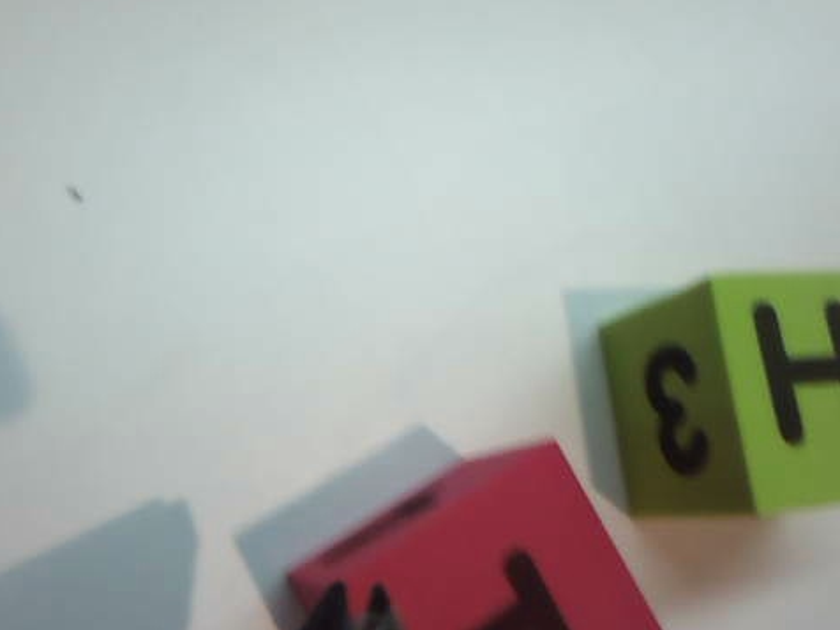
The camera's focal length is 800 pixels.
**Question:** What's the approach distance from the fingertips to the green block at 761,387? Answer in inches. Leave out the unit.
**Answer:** 3.1

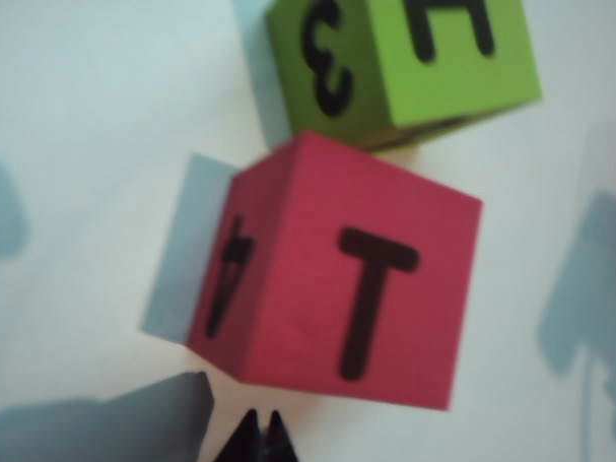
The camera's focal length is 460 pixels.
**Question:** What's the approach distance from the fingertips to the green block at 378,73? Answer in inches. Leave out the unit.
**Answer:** 1.8

